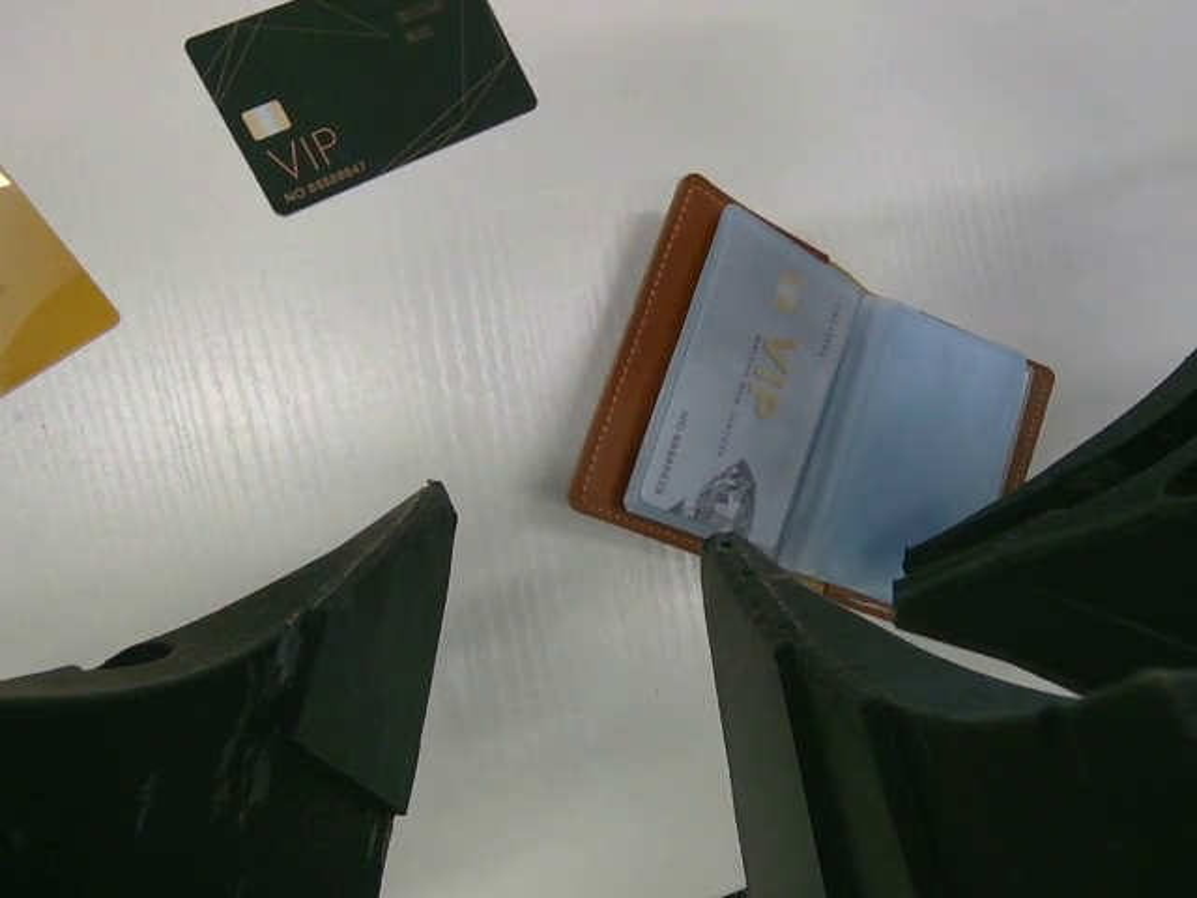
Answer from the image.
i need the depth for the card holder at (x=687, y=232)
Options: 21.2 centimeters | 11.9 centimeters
21.2 centimeters
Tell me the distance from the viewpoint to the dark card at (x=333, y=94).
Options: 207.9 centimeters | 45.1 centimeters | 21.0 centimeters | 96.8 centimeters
21.0 centimeters
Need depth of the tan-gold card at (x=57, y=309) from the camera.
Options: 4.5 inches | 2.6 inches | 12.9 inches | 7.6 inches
7.6 inches
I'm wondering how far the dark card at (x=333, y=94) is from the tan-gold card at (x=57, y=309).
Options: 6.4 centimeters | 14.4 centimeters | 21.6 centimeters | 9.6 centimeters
9.6 centimeters
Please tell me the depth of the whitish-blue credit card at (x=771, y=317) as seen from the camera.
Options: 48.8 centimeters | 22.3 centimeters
22.3 centimeters
